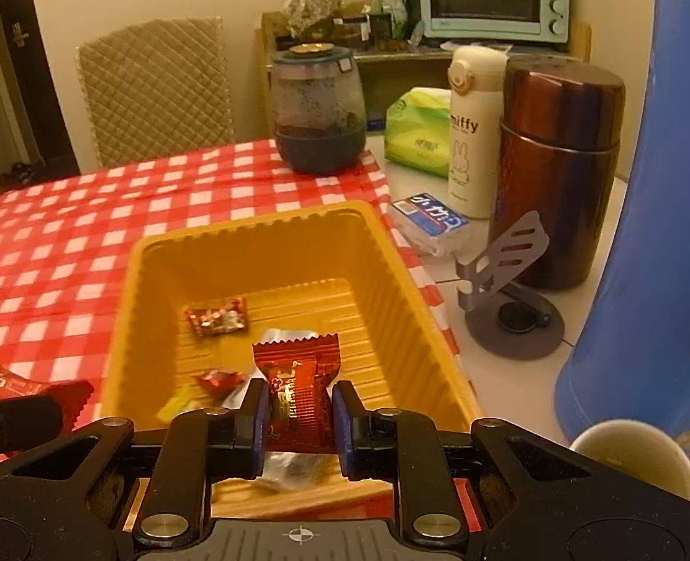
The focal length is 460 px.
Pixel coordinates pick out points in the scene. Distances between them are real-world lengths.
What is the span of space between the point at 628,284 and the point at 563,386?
0.105 meters

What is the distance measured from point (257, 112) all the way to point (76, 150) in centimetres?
67.9

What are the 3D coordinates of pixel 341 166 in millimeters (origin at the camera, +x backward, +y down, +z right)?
(-601, -150, -3)

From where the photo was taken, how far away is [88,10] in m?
1.132

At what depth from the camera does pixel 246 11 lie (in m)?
1.232

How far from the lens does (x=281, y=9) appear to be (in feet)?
4.059

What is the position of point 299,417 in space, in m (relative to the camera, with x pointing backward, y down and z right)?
(-0.131, 0.040, -0.013)

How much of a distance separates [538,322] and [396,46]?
3.179ft

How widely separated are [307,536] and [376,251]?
31.7 centimetres

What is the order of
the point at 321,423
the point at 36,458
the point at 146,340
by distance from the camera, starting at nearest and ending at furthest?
1. the point at 36,458
2. the point at 321,423
3. the point at 146,340

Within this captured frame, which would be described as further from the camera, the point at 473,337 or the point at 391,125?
the point at 391,125

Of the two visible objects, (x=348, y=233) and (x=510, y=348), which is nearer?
(x=510, y=348)

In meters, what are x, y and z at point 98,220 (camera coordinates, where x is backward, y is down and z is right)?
(-0.557, -0.081, -0.328)

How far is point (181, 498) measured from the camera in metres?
0.062

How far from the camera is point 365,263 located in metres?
0.386

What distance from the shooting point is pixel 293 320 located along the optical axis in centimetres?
39.3

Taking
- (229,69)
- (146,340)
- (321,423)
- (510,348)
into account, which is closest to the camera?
(321,423)

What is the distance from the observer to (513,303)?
389 millimetres

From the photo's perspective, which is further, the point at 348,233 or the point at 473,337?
the point at 348,233

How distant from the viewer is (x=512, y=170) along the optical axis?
38.1 cm

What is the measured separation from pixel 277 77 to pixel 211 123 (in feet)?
2.447

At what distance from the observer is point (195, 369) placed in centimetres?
35.1

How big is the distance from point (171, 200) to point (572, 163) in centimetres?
48.1
